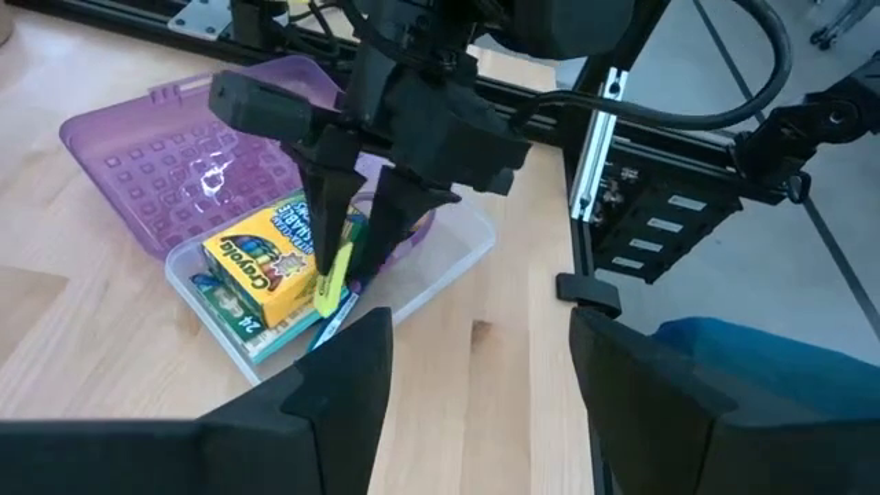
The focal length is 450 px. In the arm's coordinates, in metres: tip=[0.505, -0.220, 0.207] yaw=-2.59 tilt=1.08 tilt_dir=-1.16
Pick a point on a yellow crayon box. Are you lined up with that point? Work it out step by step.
Yellow crayon box: pixel (261, 268)
Going straight down, the gripper lands: below the picture
Gap right in the picture ≈ -0.092 m
Gap up in the picture ≈ 0.122 m
Picture right, in the arm's axes = (cos(yaw), sin(yaw)) = (cos(-2.59), sin(-2.59)) = (-0.852, -0.524)
Picture up, in the arm's axes = (-sin(yaw), cos(yaw)) = (0.524, -0.852)
Move = gap right * picture right + gap up * picture up = -0.092 * (-0.852, -0.524) + 0.122 * (0.524, -0.852) = (0.142, -0.056) m
New position = tip + move = (0.505, -0.220) + (0.142, -0.056) = (0.647, -0.276) m
Length of the move = sqrt(0.142^2 + (-0.056)^2) = 0.153 m
Lined up (within 0.02 m)? 0.153 >= 0.02, so no
